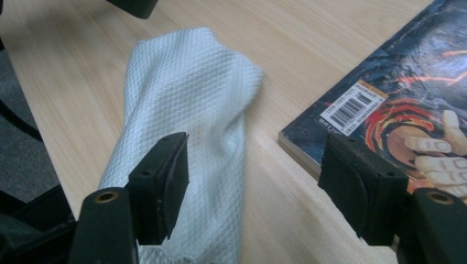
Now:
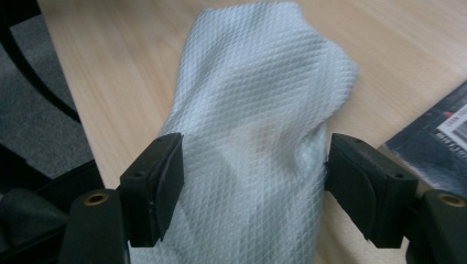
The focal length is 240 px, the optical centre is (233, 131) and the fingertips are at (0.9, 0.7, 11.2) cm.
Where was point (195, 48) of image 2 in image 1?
[135, 74]
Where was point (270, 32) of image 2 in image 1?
[189, 52]
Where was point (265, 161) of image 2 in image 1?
[201, 152]
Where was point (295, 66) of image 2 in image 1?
[213, 75]
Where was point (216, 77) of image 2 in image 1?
[151, 92]
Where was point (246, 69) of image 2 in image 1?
[174, 83]
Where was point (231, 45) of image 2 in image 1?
[161, 66]
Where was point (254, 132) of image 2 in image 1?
[189, 131]
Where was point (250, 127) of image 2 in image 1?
[185, 127]
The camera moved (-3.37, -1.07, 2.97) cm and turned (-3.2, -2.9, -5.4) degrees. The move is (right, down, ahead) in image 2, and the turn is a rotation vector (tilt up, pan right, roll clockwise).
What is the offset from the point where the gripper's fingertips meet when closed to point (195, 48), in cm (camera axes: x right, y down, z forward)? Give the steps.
In image 1: (135, 74)
Lens distortion: small
Without the rotation = (135, 74) rotated by (3.2, 2.9, 5.4) degrees = (154, 52)
Parallax in x = 154 - 195 = -41 px
Pixels from centre = 154 - 233 = -79 px
Depth = (focal length × move right - pixels from centre × move ahead) / parallax = (240 × (-3.37) - (-79) × 2.97) / (-41) = (-808.8 - (-234.63)) / (-41) = -574.17 / (-41) = 14.0 cm
Right of the camera = (x - centre x) × depth / focal length = (195 - 233) × 14.0 / 240 = -2.2 cm
Down from the camera = (y - centre y) × depth / focal length = (48 - 131) × 14.0 / 240 = -4.8 cm
Offset = (right, down, depth) - fingertips = (-2.2, -4.8, 14.0) - (0.9, 0.7, 11.2) = (-3.1, -5.5, 2.8) cm
If I closed now, would that point be between the fingertips? no
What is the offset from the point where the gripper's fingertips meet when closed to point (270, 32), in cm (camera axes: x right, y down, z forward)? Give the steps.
In image 1: (189, 52)
Lens distortion: small
Without the rotation = (189, 52) rotated by (3.2, 2.9, 5.4) degrees = (209, 34)
Parallax in x = 209 - 270 = -61 px
Pixels from centre = 209 - 233 = -24 px
Depth = (focal length × move right - pixels from centre × move ahead) / parallax = (240 × (-3.37) - (-24) × 2.97) / (-61) = (-808.8 - (-71.28)) / (-61) = -737.52 / (-61) = 12.1 cm
Right of the camera = (x - centre x) × depth / focal length = (270 - 233) × 12.1 / 240 = 1.9 cm
Down from the camera = (y - centre y) × depth / focal length = (32 - 131) × 12.1 / 240 = -5.0 cm
Offset = (right, down, depth) - fingertips = (1.9, -5.0, 12.1) - (0.9, 0.7, 11.2) = (1.0, -5.7, 0.9) cm
If I closed now, would that point be between the fingertips? no
